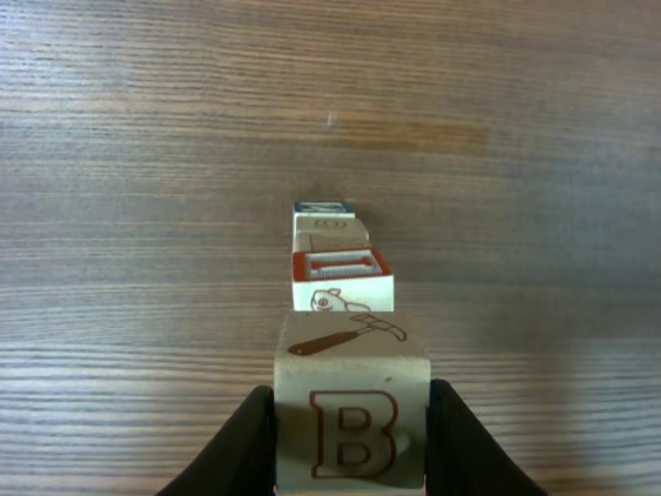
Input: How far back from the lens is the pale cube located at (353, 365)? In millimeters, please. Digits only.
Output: 88
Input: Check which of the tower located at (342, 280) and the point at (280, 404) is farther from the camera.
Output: tower located at (342, 280)
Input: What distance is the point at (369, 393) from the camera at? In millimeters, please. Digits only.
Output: 88
